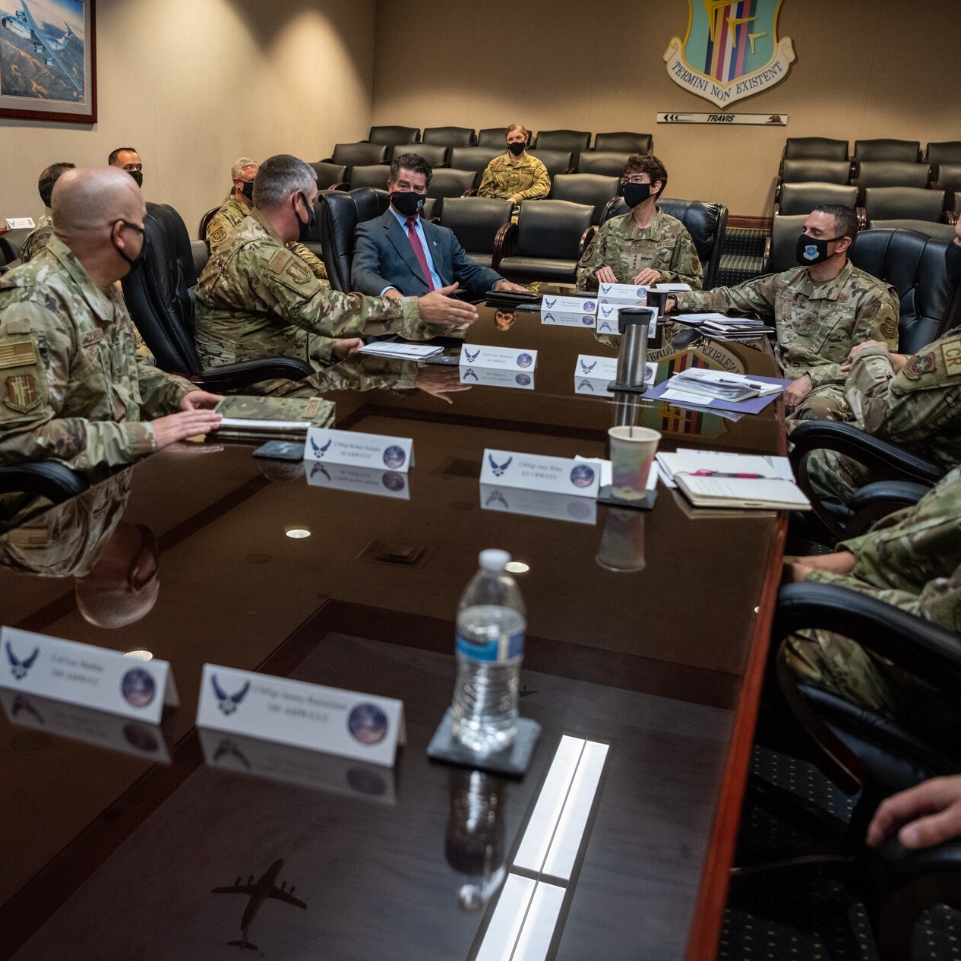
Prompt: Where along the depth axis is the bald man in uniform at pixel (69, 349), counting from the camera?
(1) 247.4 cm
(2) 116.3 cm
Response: 1

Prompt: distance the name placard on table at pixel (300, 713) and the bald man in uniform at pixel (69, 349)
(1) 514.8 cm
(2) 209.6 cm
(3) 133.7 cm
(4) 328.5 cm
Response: 3

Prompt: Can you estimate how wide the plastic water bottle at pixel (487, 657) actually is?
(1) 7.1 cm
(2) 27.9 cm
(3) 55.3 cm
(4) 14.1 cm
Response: 1

